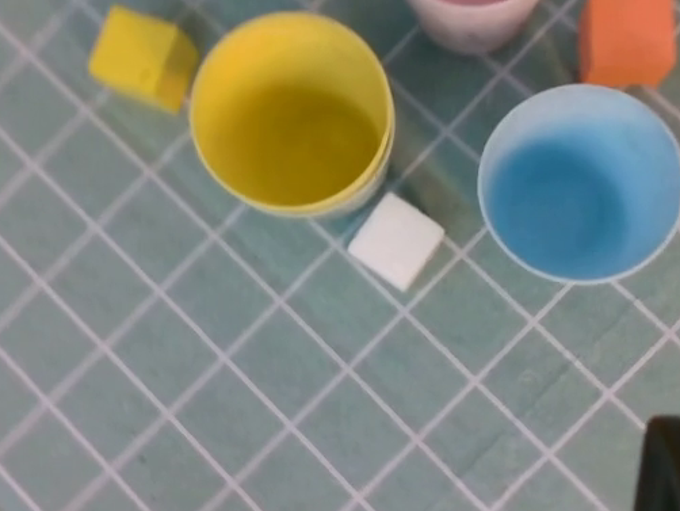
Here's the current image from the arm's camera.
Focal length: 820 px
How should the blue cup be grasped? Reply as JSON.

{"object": "blue cup", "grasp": "pinch the rim with one finger inside and one outside", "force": "gentle", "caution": "keep it upright and avoid squashing the wall"}

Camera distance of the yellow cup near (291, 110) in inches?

Roughly 15.0 inches

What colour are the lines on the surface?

White or pale grey

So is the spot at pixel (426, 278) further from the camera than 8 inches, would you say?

Yep

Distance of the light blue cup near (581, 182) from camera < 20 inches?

Yep

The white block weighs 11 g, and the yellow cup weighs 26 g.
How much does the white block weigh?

The white block weighs 11 g.

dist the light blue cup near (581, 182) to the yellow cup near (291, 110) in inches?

Roughly 5.6 inches

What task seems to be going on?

Possibly sorting blocks into cups

